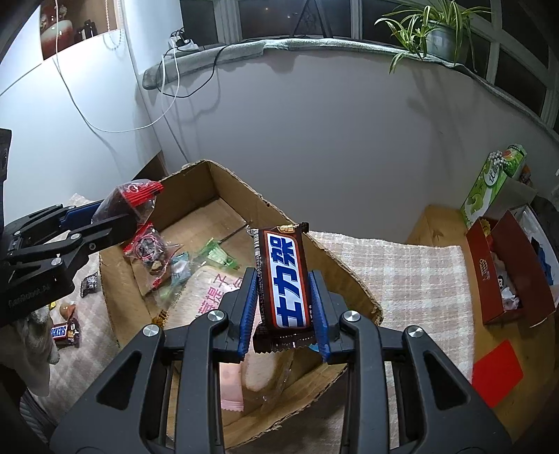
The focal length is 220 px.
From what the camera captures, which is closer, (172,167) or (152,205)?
(152,205)

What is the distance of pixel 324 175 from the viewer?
62.5 cm

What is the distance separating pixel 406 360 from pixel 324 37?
642 millimetres

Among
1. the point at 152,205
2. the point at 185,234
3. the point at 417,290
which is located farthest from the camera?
the point at 185,234

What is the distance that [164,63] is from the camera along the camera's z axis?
1.441 ft

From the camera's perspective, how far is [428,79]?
327 millimetres

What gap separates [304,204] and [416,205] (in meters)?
0.387

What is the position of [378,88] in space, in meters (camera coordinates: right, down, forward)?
(0.228, -0.307, 0.394)

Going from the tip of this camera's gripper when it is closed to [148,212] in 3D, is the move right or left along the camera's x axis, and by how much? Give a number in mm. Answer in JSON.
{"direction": "left", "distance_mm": 95}

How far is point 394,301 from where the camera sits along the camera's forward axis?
0.180 metres

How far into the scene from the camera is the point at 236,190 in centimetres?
22.9

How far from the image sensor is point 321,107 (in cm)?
47.4

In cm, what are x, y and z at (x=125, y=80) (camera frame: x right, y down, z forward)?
(-49.3, -44.6, 44.0)

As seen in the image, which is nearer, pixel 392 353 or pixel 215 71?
pixel 392 353

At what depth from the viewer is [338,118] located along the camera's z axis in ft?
1.586

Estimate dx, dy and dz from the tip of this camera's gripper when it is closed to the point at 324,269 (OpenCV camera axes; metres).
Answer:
(0.033, 0.001, 0.034)

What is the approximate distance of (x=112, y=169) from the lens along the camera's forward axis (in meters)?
0.507

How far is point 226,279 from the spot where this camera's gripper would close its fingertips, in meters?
0.055

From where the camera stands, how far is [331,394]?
13.1cm

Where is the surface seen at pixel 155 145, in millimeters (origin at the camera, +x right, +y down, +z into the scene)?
(-469, -283, 672)

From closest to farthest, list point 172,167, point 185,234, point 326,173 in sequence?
point 185,234 → point 326,173 → point 172,167

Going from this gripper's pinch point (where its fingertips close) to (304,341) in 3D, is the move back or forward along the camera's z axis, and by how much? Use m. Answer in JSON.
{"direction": "back", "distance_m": 0.036}

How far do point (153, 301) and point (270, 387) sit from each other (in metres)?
0.153

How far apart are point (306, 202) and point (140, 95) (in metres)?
0.699

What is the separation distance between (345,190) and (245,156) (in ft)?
1.073

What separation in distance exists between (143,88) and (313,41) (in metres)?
0.560

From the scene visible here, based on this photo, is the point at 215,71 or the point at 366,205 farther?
the point at 366,205
